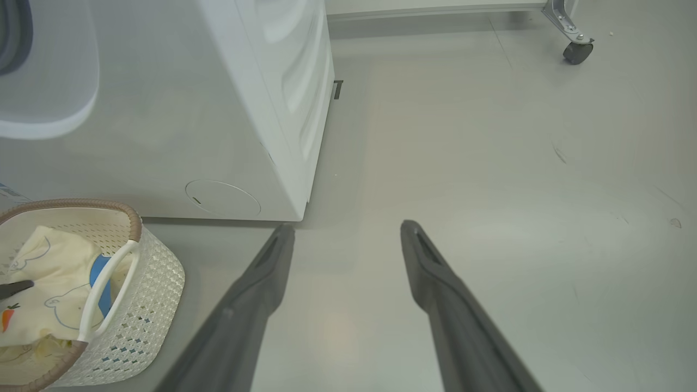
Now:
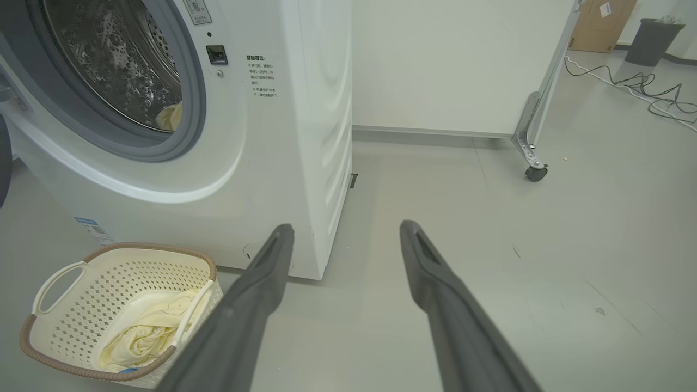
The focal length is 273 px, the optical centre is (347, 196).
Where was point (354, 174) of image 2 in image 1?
[337, 81]
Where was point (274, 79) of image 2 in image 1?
out of view
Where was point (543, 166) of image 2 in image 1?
[589, 41]
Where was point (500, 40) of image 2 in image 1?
out of view
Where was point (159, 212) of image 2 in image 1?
[50, 155]
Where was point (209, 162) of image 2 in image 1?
[65, 56]
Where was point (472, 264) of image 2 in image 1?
[502, 178]
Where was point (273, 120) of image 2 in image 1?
out of view
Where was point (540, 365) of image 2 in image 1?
[603, 301]
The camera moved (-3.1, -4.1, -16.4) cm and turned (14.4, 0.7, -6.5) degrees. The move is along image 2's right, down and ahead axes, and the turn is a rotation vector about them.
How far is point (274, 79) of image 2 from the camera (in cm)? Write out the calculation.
Same point in image 1: out of view, so can't triangulate
Depth by eye ≈ 29.7 cm
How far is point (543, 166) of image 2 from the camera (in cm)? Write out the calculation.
Same point in image 1: (589, 41)
Lens distortion: too large to triangulate
Depth by eye ≈ 80.3 cm
